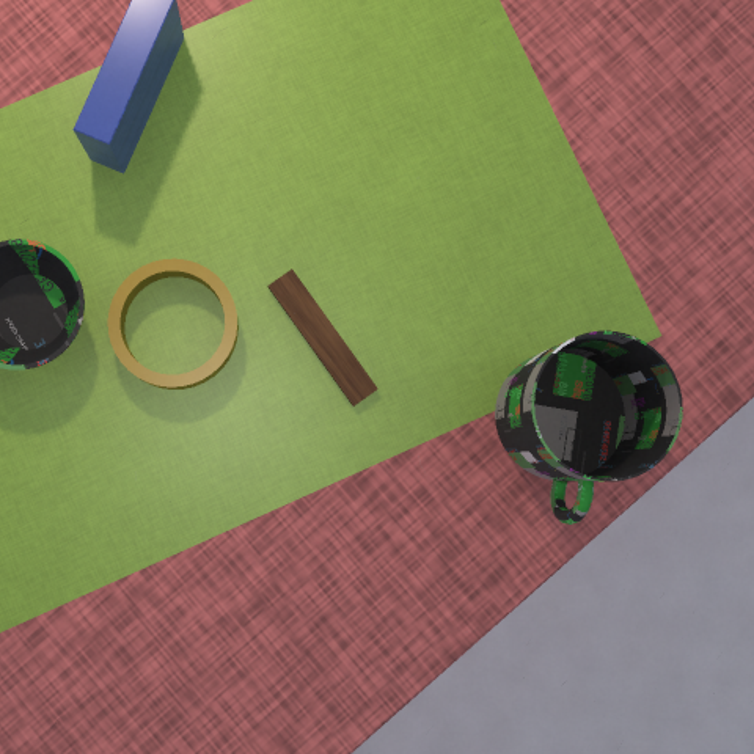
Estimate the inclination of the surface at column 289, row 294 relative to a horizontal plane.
0°
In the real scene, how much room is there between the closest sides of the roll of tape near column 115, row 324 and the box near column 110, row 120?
7.6 centimeters
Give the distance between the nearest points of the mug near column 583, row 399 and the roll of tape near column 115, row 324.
19.8 centimeters
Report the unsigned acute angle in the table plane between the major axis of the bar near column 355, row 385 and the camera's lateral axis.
54°
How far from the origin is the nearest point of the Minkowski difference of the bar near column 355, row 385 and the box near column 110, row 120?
13.9 centimeters
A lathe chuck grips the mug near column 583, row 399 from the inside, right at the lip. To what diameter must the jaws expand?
9.3 centimeters
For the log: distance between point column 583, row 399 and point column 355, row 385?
16.8 centimeters
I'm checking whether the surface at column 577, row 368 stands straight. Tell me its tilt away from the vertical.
90°
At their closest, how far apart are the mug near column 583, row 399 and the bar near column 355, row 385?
8.8 centimeters
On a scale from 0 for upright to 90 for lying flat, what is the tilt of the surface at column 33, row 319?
90°
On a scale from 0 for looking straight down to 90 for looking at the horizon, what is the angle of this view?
8°
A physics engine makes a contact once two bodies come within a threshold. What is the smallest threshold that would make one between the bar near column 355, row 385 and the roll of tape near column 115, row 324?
2.8 centimeters
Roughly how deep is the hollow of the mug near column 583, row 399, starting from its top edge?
10.7 centimeters
